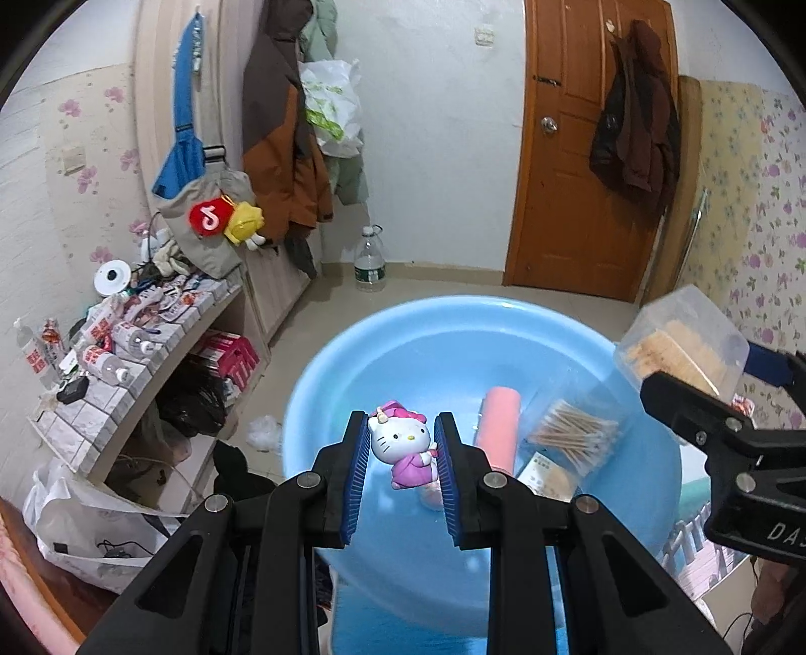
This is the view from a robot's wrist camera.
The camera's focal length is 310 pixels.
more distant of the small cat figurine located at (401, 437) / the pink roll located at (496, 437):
pink roll
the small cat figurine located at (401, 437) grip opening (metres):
0.02
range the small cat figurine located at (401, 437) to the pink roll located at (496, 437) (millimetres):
148
